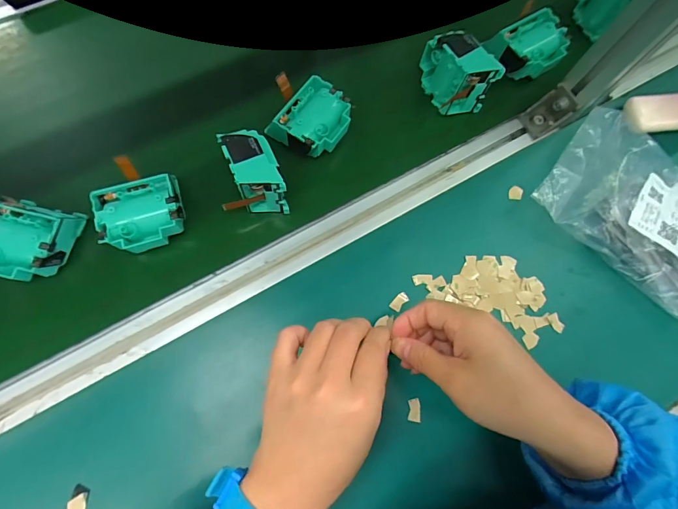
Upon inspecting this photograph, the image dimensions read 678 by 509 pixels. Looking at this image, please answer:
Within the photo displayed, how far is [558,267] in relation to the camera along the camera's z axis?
40.7 centimetres

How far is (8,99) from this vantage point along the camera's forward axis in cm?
44.4

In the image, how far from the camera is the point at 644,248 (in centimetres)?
38.5

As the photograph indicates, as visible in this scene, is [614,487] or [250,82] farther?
[250,82]

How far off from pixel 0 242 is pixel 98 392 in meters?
0.17

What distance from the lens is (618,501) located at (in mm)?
236

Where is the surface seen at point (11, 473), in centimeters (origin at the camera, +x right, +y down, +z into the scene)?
(-28.6, 19.1, 33.5)

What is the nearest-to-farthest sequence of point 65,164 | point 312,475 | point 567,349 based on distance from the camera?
point 312,475, point 567,349, point 65,164

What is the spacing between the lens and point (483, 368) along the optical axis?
25.7 cm

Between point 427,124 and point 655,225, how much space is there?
0.26m

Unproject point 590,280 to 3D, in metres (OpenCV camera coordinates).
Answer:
(0.264, 0.028, 0.405)

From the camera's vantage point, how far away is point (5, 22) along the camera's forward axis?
467mm

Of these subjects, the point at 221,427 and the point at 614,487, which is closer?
the point at 614,487

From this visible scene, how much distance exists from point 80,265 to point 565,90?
54.4 centimetres

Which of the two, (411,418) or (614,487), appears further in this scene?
(411,418)

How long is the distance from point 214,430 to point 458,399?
0.767 ft

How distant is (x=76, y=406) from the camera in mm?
349

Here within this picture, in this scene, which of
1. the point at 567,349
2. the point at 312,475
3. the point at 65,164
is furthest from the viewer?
the point at 65,164

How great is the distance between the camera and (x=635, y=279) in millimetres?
387

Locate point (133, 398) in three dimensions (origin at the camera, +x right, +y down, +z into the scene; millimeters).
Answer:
(-192, 134, 357)

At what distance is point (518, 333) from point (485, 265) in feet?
0.25

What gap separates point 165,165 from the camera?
436 mm

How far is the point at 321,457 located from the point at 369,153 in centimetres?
33.6
